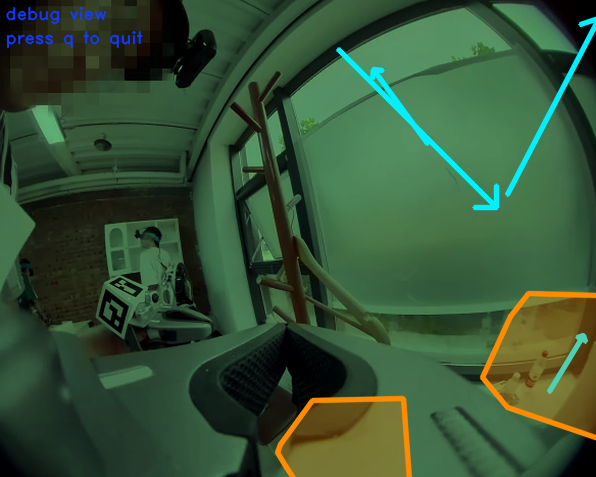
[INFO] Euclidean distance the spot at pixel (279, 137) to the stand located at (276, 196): 122 cm
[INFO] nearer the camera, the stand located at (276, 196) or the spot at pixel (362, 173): the stand located at (276, 196)
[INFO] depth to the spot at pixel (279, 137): 124 cm
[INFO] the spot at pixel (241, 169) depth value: 169 cm
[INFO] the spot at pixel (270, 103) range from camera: 117 cm
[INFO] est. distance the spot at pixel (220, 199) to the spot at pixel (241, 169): 48 cm
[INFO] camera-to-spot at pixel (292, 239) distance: 34 cm
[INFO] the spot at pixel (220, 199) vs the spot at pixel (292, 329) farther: the spot at pixel (220, 199)
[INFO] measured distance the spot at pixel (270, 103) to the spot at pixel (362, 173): 113 cm
